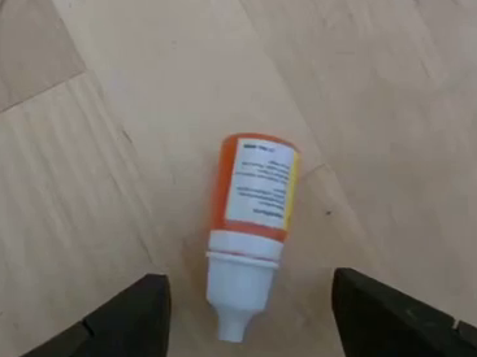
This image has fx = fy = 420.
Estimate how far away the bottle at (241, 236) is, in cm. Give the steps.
Physical span ≈ 1.7 cm
Edges: (210, 232), (282, 243)
Span in pixels = √((282 - 210)² + (243 - 232)²) = 73 px
Depth = focal length · physical span / span in pixels = 420 · 1.7 / 73 = 9.8 cm
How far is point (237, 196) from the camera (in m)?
0.096
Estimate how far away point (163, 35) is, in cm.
11.2
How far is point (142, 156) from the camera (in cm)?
10.8
